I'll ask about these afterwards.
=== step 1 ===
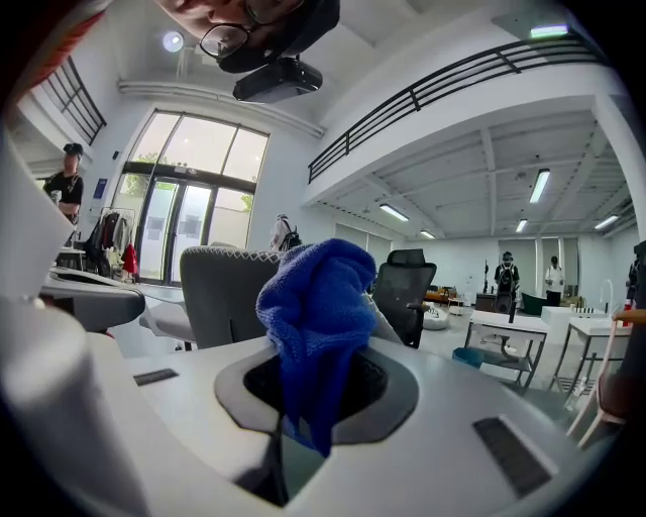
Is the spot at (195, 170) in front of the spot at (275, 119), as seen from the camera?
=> yep
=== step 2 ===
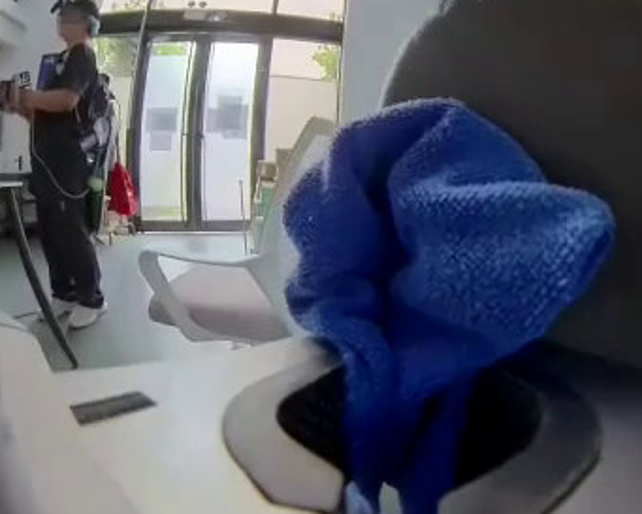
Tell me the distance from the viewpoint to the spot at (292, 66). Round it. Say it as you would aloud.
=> three hundred thirty-five centimetres
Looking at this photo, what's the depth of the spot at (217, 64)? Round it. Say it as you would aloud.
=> three hundred thirty centimetres
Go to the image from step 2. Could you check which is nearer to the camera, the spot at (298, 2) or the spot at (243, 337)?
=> the spot at (243, 337)
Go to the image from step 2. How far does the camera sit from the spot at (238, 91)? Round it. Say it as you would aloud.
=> three hundred forty-one centimetres
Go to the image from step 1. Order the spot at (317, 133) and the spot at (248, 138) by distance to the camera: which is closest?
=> the spot at (248, 138)
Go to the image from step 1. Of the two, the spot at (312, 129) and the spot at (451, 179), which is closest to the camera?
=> the spot at (451, 179)
